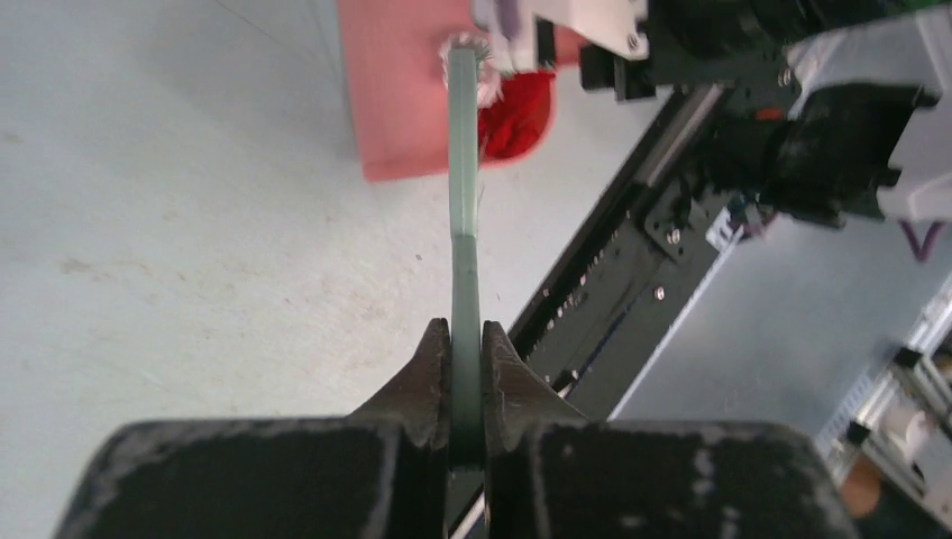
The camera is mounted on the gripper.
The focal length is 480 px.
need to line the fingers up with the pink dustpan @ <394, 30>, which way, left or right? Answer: Left.
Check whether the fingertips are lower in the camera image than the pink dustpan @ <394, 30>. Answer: Yes.
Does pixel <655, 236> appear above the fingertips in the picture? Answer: Yes.
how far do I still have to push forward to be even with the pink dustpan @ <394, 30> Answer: 0.220 meters.
